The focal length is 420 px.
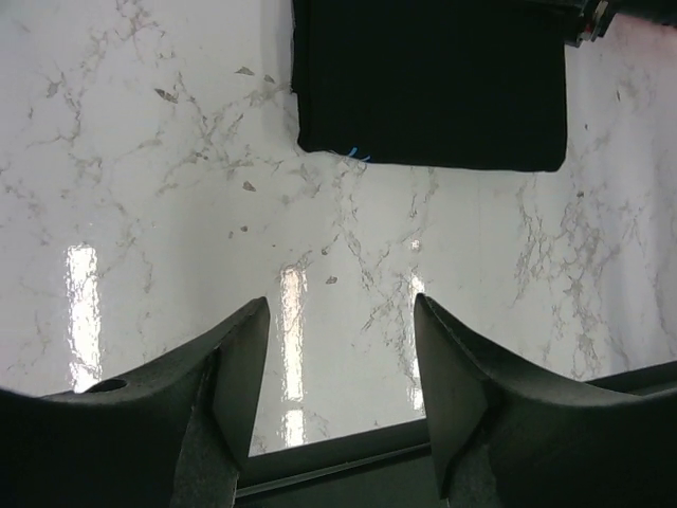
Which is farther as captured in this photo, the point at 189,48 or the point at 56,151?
the point at 189,48

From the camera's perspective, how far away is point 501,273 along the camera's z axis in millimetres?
443

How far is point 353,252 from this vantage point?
368mm

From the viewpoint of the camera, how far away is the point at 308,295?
1.152ft

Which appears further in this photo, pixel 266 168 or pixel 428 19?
pixel 428 19

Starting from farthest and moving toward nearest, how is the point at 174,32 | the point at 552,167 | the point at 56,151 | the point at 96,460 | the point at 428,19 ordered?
the point at 552,167
the point at 428,19
the point at 174,32
the point at 56,151
the point at 96,460

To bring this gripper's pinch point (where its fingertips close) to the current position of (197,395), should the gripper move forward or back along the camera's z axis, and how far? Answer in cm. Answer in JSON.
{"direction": "back", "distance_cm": 7.2}

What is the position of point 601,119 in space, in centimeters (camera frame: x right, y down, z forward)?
(32.1, -17.0, 51.1)

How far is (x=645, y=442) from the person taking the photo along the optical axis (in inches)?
1.56

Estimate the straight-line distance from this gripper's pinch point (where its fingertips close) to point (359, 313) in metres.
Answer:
0.23

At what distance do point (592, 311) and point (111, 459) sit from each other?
1.859 ft

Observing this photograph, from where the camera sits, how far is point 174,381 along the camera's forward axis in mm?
76

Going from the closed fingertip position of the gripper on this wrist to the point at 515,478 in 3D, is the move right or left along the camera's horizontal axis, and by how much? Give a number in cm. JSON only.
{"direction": "right", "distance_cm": 2.9}

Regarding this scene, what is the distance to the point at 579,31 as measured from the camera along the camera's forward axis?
15.97 inches

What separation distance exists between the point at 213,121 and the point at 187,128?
0.02 metres

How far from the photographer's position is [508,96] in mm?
408

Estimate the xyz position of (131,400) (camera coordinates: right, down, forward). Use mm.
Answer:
(-31, 21, 61)

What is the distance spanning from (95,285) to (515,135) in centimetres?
39.3

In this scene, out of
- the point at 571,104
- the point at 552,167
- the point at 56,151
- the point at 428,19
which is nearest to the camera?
the point at 56,151

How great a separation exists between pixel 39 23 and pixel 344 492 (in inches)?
16.73

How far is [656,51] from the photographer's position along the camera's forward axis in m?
0.56

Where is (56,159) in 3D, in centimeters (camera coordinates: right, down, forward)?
(-19.3, -6.5, 27.5)

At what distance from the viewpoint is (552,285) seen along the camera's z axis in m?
0.48

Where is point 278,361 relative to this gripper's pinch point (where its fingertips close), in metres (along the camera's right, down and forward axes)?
(-0.052, 0.068, 0.191)

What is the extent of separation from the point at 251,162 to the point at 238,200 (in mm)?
32

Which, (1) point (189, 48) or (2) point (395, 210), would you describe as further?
(2) point (395, 210)

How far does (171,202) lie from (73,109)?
0.09 m
